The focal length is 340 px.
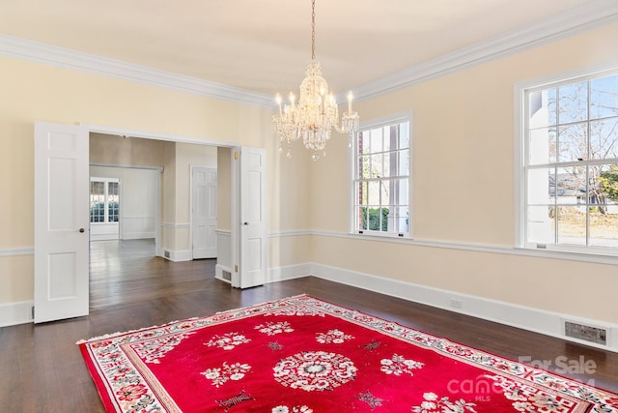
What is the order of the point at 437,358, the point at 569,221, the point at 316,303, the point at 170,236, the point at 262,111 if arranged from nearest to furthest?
the point at 437,358 < the point at 569,221 < the point at 316,303 < the point at 262,111 < the point at 170,236

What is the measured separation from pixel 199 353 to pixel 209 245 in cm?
591

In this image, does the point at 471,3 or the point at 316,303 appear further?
the point at 316,303

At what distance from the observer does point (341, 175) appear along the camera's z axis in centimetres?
589

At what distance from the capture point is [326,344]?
3.22 meters

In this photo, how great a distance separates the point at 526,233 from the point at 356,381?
8.27ft

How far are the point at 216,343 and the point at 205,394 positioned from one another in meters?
0.88

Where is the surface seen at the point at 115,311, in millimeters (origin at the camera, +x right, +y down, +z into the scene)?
(-2423, 1317, 4297)

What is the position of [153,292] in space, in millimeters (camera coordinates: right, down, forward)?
(-2386, 1315, 5254)

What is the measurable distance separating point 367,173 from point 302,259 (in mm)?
2031

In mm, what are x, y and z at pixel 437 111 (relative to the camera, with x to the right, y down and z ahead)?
(1682, -1235, 4480)

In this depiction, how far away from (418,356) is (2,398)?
3.11 m

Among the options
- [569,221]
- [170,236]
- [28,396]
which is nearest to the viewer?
[28,396]

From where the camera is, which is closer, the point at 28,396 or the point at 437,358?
the point at 28,396

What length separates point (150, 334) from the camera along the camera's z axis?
3508 millimetres

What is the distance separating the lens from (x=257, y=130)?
5.83 meters

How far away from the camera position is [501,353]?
3029 millimetres

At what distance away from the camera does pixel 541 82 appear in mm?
3561

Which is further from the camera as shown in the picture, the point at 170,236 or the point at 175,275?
the point at 170,236

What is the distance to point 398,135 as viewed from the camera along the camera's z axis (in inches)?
199

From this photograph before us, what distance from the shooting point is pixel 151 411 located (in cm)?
219

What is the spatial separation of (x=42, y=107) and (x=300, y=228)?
411 centimetres

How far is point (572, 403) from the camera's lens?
88.4 inches
